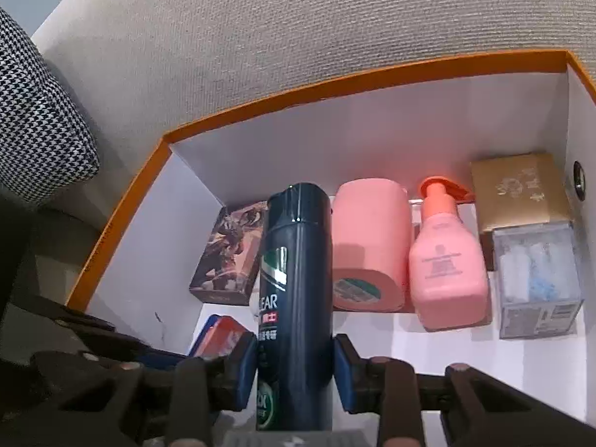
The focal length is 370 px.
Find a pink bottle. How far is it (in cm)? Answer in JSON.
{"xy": [449, 289], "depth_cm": 17.9}
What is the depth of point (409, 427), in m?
0.065
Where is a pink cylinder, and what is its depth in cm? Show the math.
Pixel: (371, 210)
Edges: (372, 178), (372, 311)
Size in pixels = 311 − 178 = 133 px
Real size ≈ 8.4 cm
Depth = focal length × real size ÷ size in pixels = 370 × 8.4 ÷ 133 = 23.4 cm
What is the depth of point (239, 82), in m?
0.241
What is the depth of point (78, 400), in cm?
6.8
